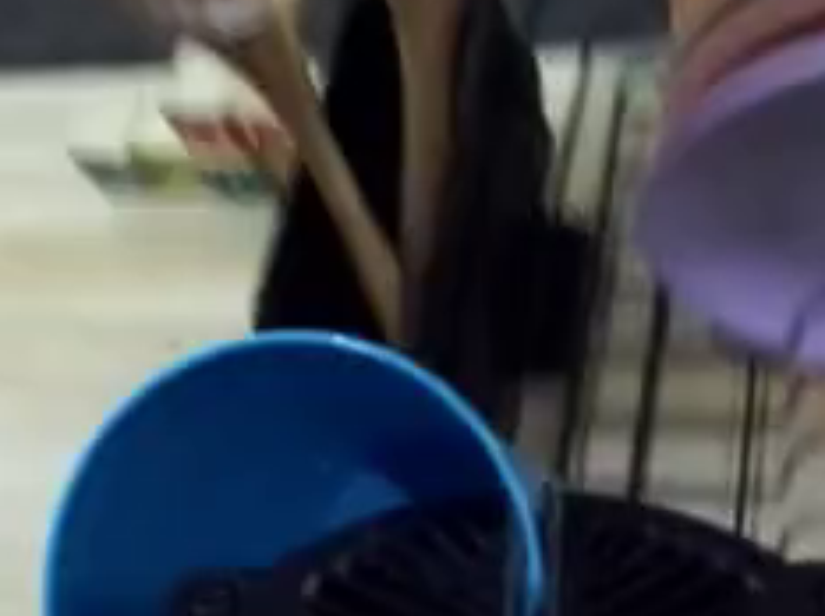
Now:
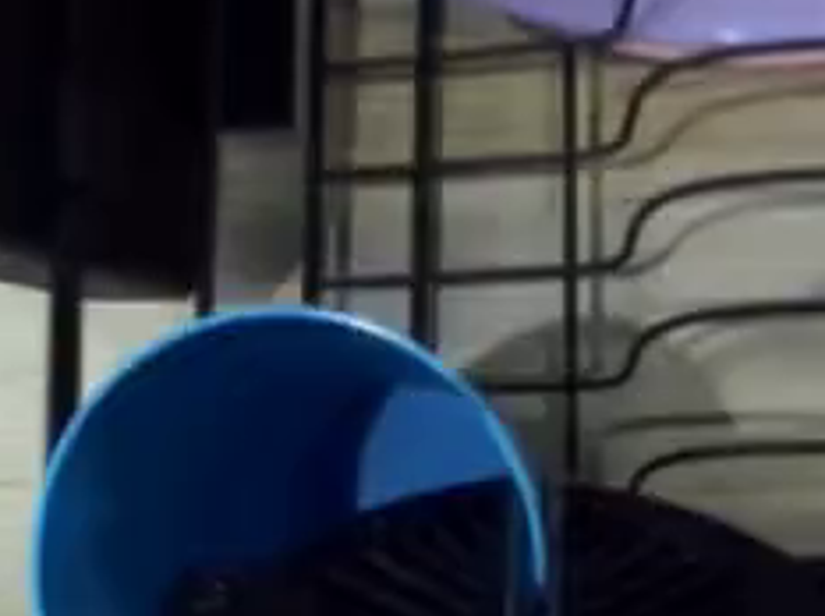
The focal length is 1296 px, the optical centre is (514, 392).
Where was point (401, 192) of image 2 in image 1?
[627, 435]
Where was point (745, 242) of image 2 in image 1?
out of view
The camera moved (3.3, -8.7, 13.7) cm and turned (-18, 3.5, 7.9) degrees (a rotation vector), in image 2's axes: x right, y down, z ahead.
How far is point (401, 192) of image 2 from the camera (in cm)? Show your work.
In image 1: (627, 435)
Lens distortion: small
Without the rotation = (627, 435) rotated by (18, -3.5, -7.9) degrees = (526, 8)
Disparity in y = 8 - 192 = -184 px
Pixels from centre = 8 - 392 = -384 px
Depth = (focal length × move down - pixels from centre × move ahead) / disparity = (1296 × (-8.7) - (-384) × 13.7) / (-184) = (-11275.2 - (-5260.8)) / (-184) = -6014.4 / (-184) = 32.7 cm
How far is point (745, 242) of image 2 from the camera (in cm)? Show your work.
In image 1: out of view, so can't triangulate
Estimated depth ≈ 31.3 cm
